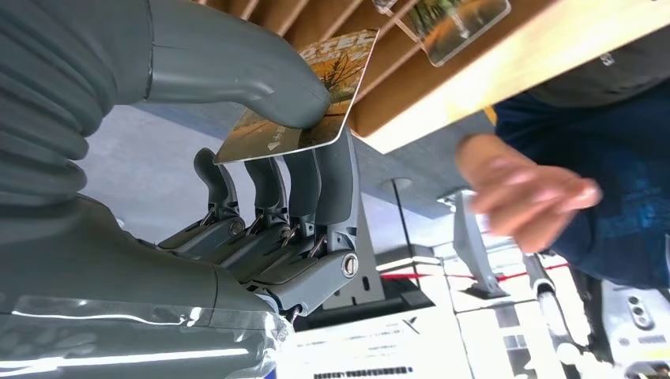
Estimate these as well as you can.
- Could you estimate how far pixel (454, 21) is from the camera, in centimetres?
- 20.0 cm
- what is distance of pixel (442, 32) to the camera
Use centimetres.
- 20.5 cm
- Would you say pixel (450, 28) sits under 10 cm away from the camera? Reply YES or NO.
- NO
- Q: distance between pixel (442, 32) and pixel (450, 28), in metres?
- 0.005 m
